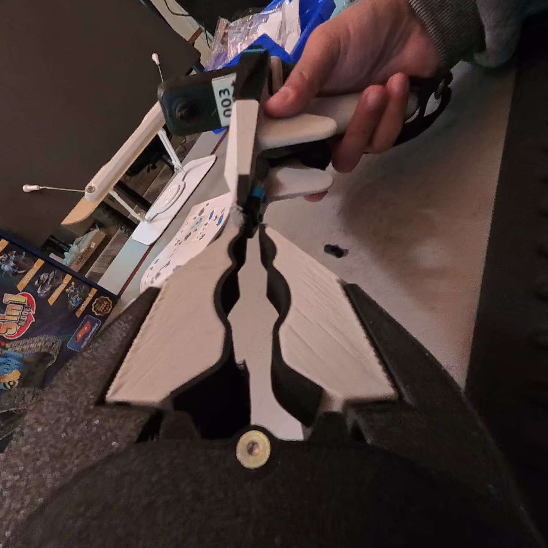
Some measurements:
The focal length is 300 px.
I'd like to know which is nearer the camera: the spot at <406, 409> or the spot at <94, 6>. Of the spot at <406, 409> and the spot at <94, 6>, the lower depth value goes to the spot at <406, 409>.
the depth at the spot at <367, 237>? Relative to the camera, the spot at <367, 237> sits at a depth of 23.5 centimetres.
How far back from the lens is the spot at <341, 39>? Along the camera's viewing axis, the spot at <341, 39> is 18.5 centimetres out.
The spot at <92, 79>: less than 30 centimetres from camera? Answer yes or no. No.
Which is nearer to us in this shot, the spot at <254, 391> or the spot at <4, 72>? Between the spot at <254, 391> and the spot at <4, 72>, the lens is nearest to the spot at <254, 391>.
